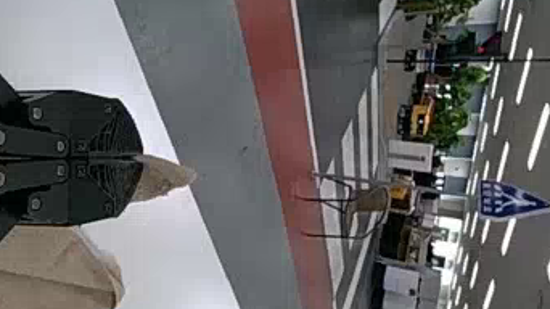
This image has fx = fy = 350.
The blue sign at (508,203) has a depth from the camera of 288.3 cm.
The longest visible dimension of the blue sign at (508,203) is 53.7 cm.
